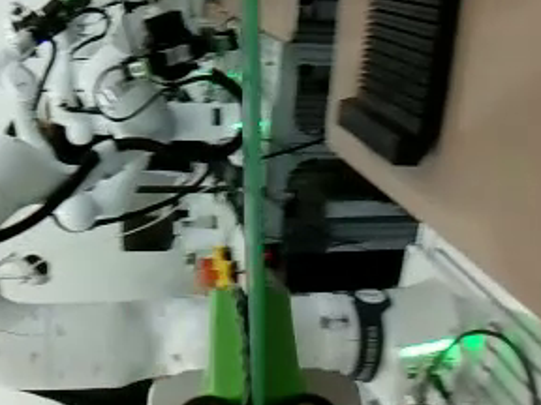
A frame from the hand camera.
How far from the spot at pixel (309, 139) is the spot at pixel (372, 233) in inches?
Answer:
22.4
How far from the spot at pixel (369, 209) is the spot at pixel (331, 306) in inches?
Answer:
58.0
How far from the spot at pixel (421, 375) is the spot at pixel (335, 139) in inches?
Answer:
14.0
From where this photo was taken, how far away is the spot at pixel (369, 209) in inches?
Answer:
91.9
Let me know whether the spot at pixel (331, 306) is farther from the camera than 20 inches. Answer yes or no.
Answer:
Yes
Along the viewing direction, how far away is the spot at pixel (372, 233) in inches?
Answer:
93.0
